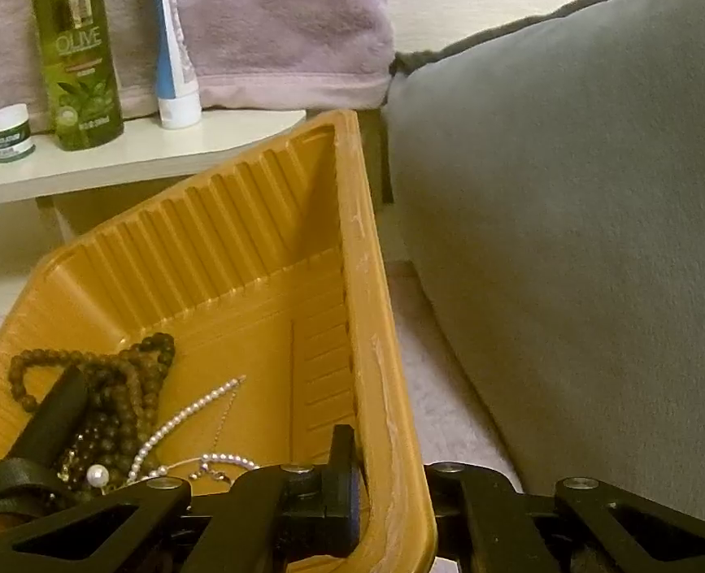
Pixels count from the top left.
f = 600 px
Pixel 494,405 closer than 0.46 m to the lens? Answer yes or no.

Yes

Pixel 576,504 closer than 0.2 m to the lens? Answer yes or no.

Yes

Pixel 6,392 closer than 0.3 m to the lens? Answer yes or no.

Yes

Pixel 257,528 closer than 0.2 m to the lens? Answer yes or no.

Yes

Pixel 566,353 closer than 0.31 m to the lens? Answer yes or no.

Yes

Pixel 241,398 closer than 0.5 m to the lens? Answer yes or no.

Yes

